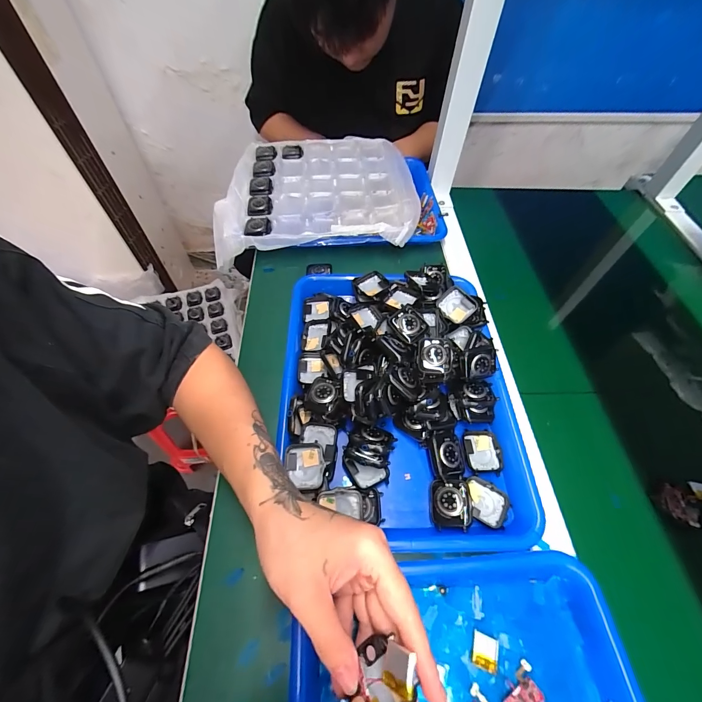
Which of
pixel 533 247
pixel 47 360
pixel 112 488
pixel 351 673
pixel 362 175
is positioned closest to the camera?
pixel 351 673

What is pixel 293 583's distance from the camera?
206 mm

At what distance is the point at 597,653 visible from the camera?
0.264 meters

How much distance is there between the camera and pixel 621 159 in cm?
116.0

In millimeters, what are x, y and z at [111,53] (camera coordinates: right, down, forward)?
(-654, -812, 914)

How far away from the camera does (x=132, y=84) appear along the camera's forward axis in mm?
963

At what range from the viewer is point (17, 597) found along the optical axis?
227 millimetres

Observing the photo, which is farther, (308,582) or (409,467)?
(409,467)

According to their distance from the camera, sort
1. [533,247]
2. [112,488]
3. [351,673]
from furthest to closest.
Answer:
1. [533,247]
2. [112,488]
3. [351,673]

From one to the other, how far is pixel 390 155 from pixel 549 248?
42.9 cm

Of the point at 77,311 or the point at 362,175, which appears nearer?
the point at 77,311

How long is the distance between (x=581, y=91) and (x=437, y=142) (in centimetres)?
83.5

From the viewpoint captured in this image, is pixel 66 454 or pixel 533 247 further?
pixel 533 247

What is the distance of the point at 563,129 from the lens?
1055mm

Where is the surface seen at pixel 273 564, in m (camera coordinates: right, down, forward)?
(-0.050, 0.136, 0.214)

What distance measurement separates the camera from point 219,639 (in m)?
0.275

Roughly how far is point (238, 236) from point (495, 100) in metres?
1.030

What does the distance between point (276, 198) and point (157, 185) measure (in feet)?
3.035

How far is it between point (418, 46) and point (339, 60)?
0.152m

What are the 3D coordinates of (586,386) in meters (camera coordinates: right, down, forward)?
(0.534, 0.080, 0.759)

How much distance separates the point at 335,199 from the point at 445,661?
22.37 inches

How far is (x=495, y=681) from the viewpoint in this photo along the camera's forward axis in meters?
0.257

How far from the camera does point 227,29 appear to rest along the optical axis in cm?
83.5
